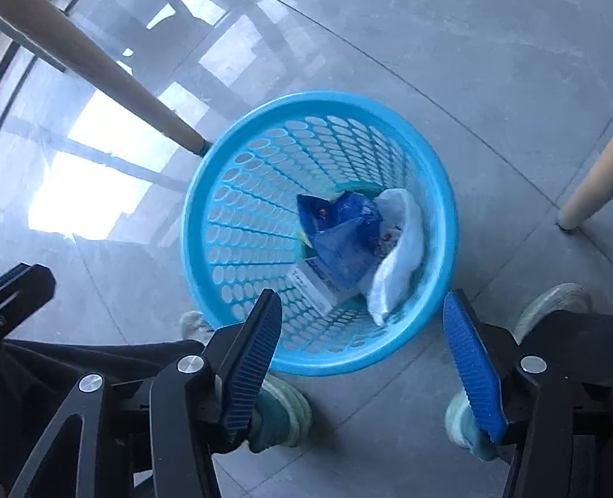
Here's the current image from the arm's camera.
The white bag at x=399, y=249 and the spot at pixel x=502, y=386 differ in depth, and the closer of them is the spot at pixel x=502, y=386.
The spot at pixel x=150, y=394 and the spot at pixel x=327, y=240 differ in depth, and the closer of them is the spot at pixel x=150, y=394.
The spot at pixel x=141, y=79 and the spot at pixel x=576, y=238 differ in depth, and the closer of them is the spot at pixel x=576, y=238.
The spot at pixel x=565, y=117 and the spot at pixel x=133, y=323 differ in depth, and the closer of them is the spot at pixel x=565, y=117.
